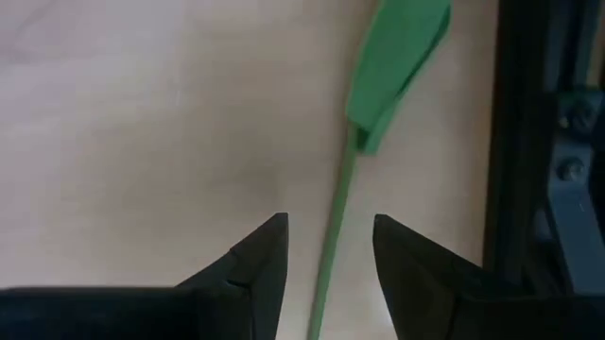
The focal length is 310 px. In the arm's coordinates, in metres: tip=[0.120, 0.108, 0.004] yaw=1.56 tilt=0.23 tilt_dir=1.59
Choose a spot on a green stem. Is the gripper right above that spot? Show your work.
Green stem: at (333, 227)
Going straight down, the gripper lands at: (318, 203)
Error right in the picture ≈ 0.006 m
Error up in the picture ≈ -0.012 m
Picture right, in the arm's axes = (cos(yaw), sin(yaw)) = (cos(1.56), sin(1.56)) = (0.011, 1.000)
Picture up, in the arm's axes = (-sin(yaw), cos(yaw)) = (-1.000, 0.011)
Move = error right × picture right + error up × picture up = 0.006 × (0.011, 1.000) + (-0.012) × (-1.000, 0.011) = (0.012, 0.006) m
Target = tip + move = (0.120, 0.108) + (0.012, 0.006) = (0.132, 0.114) m
Length of the move = √(0.012² + 0.006²) = 0.013 m
Lined up (within 0.02 m)? 0.013 < 0.02, so yes
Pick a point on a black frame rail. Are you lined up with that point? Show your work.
Black frame rail: at (529, 142)
Going straight down, the gripper lands at: (318, 203)
Error right in the picture ≈ 0.083 m
Error up in the picture ≈ 0.025 m
Picture right, in the arm's axes = (cos(yaw), sin(yaw)) = (cos(1.56), sin(1.56)) = (0.011, 1.000)
Picture up, in the arm's axes = (-sin(yaw), cos(yaw)) = (-1.000, 0.011)
Move = error right × picture right + error up × picture up = 0.083 × (0.011, 1.000) + 0.025 × (-1.000, 0.011) = (-0.024, 0.083) m
Target = tip + move = (0.120, 0.108) + (-0.024, 0.083) = (0.096, 0.191) m
Length of the move = √((-0.024)² + 0.083²) = 0.086 m
Lined up (within 0.02 m)? 0.086 ≥ 0.02, so no
